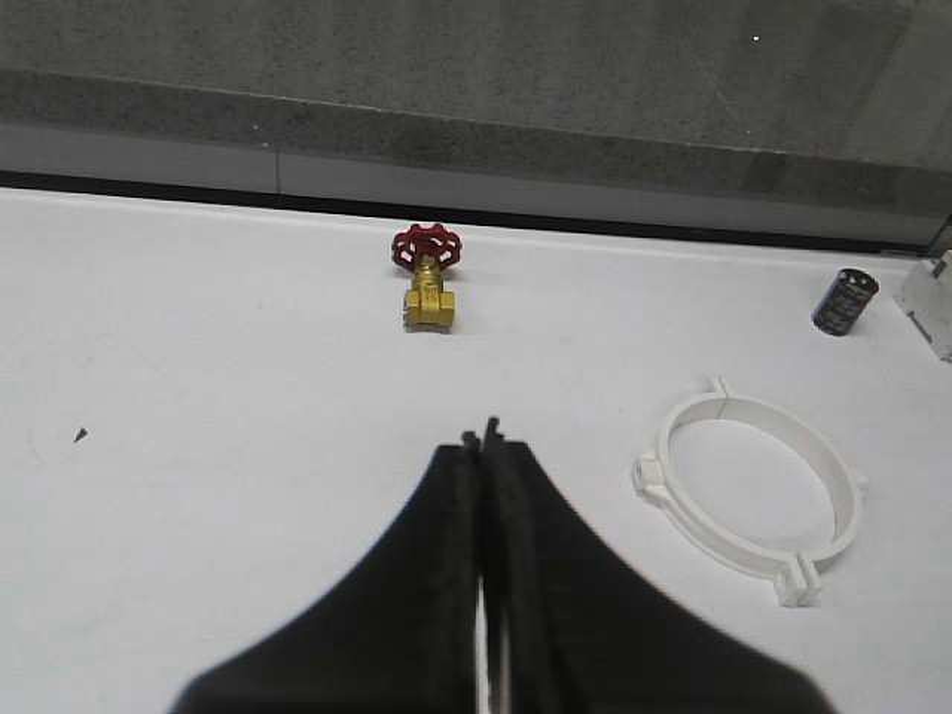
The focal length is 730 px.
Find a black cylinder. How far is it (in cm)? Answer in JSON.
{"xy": [854, 289], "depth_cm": 55.4}
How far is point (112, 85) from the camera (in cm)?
50.9
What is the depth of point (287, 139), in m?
0.552
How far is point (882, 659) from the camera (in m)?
0.382
